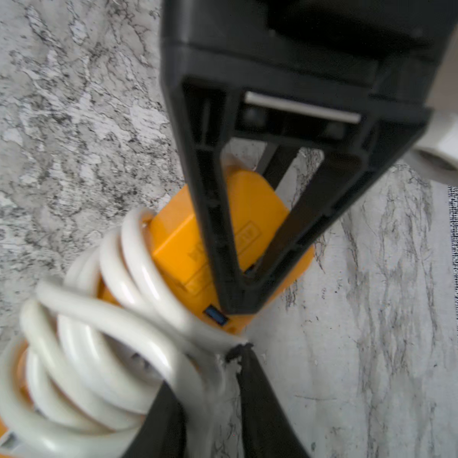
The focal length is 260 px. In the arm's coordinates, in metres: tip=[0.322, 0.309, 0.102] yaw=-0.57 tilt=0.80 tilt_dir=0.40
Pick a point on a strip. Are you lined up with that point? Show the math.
Strip: pixel (176, 245)
Going straight down, the gripper lands at: (152, 324)
Gap right in the image ≈ -0.021 m, after correcting for the viewing angle (in raw pixels, the point is right of the landing spot)
Gap up in the image ≈ 0.041 m
Image right, in the arm's axes = (cos(yaw), sin(yaw)) = (cos(-0.57), sin(-0.57)) = (0.842, -0.540)
Image up, in the arm's axes = (-sin(yaw), cos(yaw)) = (0.540, 0.842)
Move = gap right × image right + gap up × image up = -0.021 × (0.842, -0.540) + 0.041 × (0.540, 0.842) = (0.004, 0.046) m
Goal = tip + move = (0.322, 0.309) + (0.004, 0.046) = (0.326, 0.355) m
Distance to move = √(0.004² + 0.046²) = 0.046 m
Lined up (within 0.02 m)? 0.046 ≥ 0.02, so no
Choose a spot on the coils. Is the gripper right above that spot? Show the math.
Coils: pixel (97, 344)
Going straight down, the gripper lands at: (152, 324)
Gap right in the image ≈ -0.042 m
Gap up in the image ≈ 0.014 m, after correcting for the viewing angle (in raw pixels, the point is below the landing spot)
Image right, in the arm's axes = (cos(yaw), sin(yaw)) = (cos(-0.57), sin(-0.57)) = (0.842, -0.540)
Image up, in the arm's axes = (-sin(yaw), cos(yaw)) = (0.540, 0.842)
Move = gap right × image right + gap up × image up = -0.042 × (0.842, -0.540) + 0.014 × (0.540, 0.842) = (-0.028, 0.034) m
Goal = tip + move = (0.322, 0.309) + (-0.028, 0.034) = (0.294, 0.343) m
Distance to move = √((-0.028)² + 0.034²) = 0.044 m
Lined up (within 0.02 m)? 0.044 ≥ 0.02, so no
